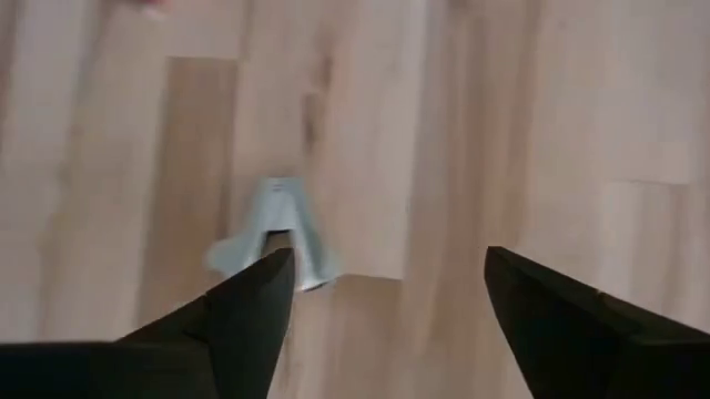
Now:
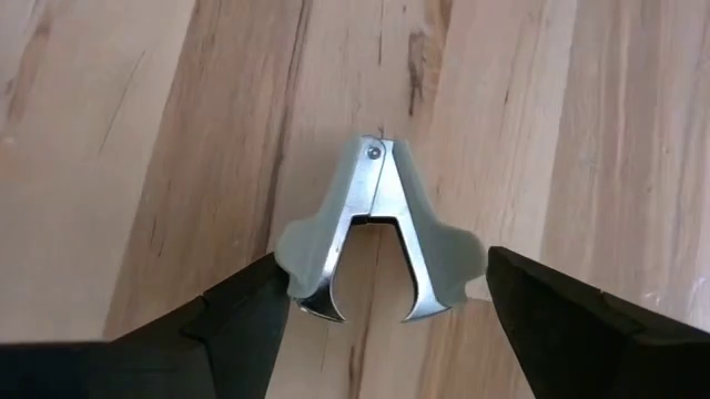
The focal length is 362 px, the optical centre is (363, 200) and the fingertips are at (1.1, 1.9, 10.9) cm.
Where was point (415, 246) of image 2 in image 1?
[303, 245]
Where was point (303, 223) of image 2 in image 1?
[227, 241]
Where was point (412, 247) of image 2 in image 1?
[301, 246]
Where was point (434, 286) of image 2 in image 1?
[314, 269]
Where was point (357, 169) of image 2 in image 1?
[267, 200]
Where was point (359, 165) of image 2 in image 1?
[268, 198]
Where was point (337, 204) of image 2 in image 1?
[254, 224]
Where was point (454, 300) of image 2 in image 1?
[328, 277]
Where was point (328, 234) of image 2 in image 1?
[248, 243]
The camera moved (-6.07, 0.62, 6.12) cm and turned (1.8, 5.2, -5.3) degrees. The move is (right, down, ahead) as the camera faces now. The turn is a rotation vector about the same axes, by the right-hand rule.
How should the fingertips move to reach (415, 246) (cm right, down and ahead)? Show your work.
In image 1: (303, 245)
Lens distortion: small
With the camera's turn undone = (303, 245) rotated by (-1.8, -5.2, 5.3) degrees = (264, 250)
Parallax in x = 264 - 415 = -151 px
Pixels from centre = 264 - 363 = -99 px
Depth = (focal length * move right - pixels from centre * move ahead) / parallax = (362 * (-6.07) - (-99) * 6.12) / (-151) = (-2197.34 - (-605.88)) / (-151) = -1591.46 / (-151) = 10.5 cm
Right of the camera = (x - centre x) * depth / focal length = (415 - 363) * 10.5 / 362 = 1.5 cm
Down from the camera = (y - centre y) * depth / focal length = (246 - 200) * 10.5 / 362 = 1.3 cm
Offset = (right, down, depth) - fingertips = (1.5, 1.3, 10.5) - (1.1, 1.9, 10.9) = (0.4, -0.6, -0.4) cm
Is that point where the fingertips would close? yes
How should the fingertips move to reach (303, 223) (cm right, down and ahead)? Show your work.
In image 1: (227, 241)
Lens distortion: small
With the camera's turn undone = (227, 241) rotated by (-1.8, -5.2, 5.3) degrees = (184, 240)
Parallax in x = 184 - 303 = -119 px
Pixels from centre = 184 - 363 = -179 px
Depth = (focal length * move right - pixels from centre * move ahead) / parallax = (362 * (-6.07) - (-179) * 6.12) / (-119) = (-2197.34 - (-1095.48)) / (-119) = -1101.86 / (-119) = 9.3 cm
Right of the camera = (x - centre x) * depth / focal length = (303 - 363) * 9.3 / 362 = -1.5 cm
Down from the camera = (y - centre y) * depth / focal length = (223 - 200) * 9.3 / 362 = 0.6 cm
Offset = (right, down, depth) - fingertips = (-1.5, 0.6, 9.3) - (1.1, 1.9, 10.9) = (-2.6, -1.3, -1.6) cm
Is that point where the fingertips would close? maybe
